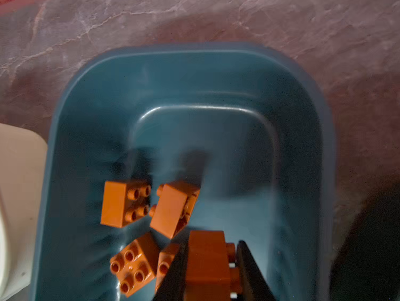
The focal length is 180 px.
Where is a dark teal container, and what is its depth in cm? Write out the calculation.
Location: (184, 50)
Opposite edges: (44, 179), (334, 179)
Size in the image = 334 − 44 = 290 px
Real size ≈ 16.3 cm
Depth = focal length × real size ÷ size in the image = 180 × 16.3 ÷ 290 = 10.1 cm
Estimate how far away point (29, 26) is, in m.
0.221
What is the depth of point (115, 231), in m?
0.164
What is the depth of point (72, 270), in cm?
13.1
